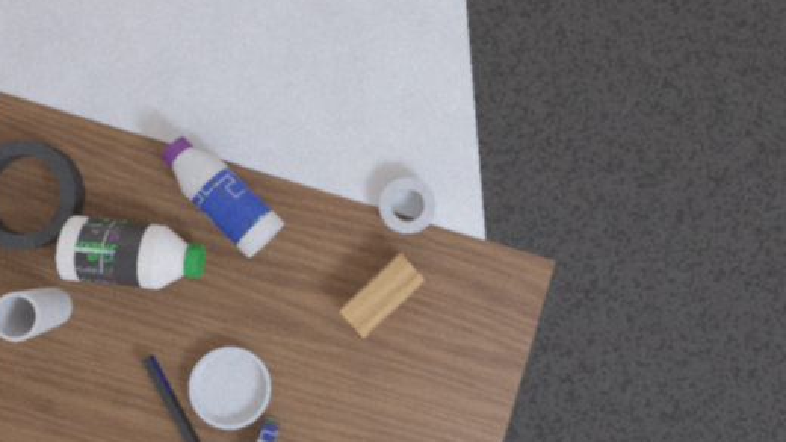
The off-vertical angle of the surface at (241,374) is 90°.
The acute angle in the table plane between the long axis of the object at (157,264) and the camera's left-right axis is 6°.
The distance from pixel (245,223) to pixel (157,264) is 8.6 centimeters.
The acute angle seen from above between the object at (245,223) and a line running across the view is 44°.
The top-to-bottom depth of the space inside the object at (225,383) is 1.2 centimeters.
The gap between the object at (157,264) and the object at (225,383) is 7.1 centimeters.
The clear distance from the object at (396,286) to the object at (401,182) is 2.0 centimeters.
